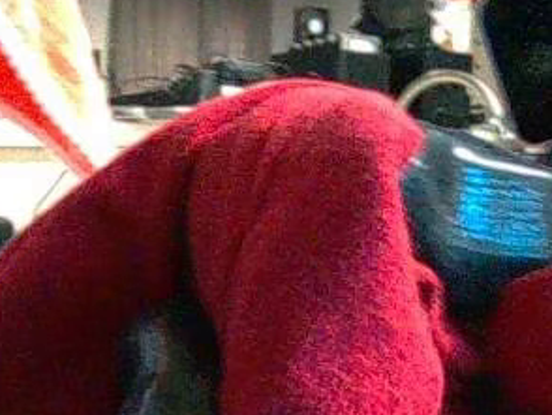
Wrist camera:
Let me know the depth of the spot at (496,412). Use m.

0.105 m

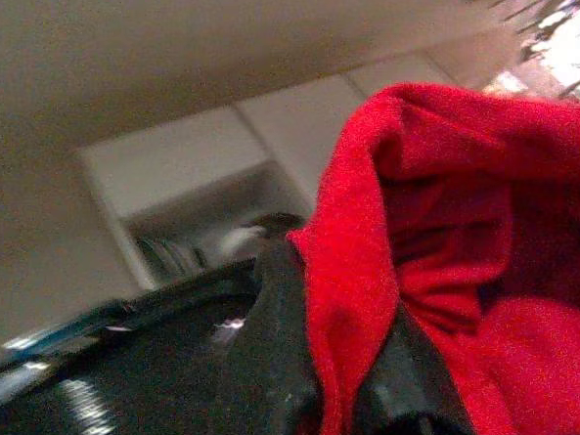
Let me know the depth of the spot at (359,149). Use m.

0.071 m

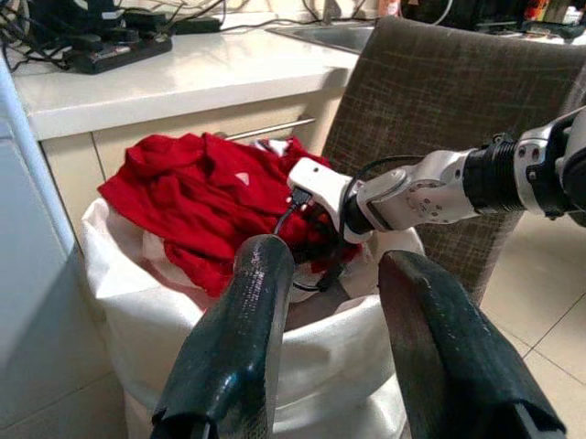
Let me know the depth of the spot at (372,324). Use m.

0.294 m

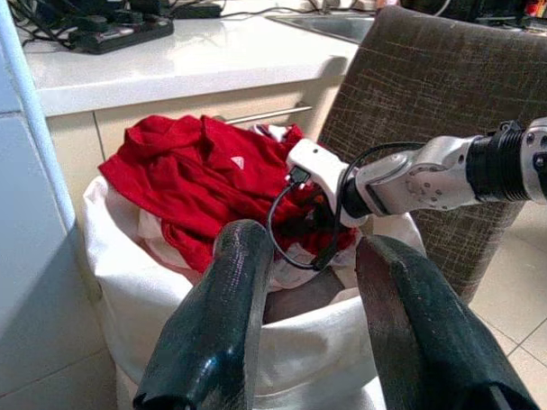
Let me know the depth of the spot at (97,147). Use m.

0.544 m

